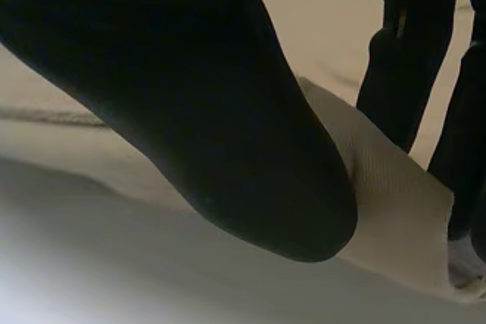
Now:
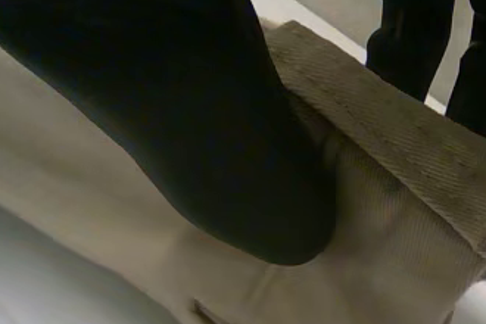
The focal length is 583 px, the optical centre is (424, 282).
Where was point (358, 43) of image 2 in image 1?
out of view
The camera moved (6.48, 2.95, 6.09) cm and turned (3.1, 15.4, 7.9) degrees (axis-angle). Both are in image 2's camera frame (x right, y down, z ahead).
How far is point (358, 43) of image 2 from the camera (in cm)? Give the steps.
Match in image 1: out of view, so can't triangulate
Depth ≈ 68.8 cm
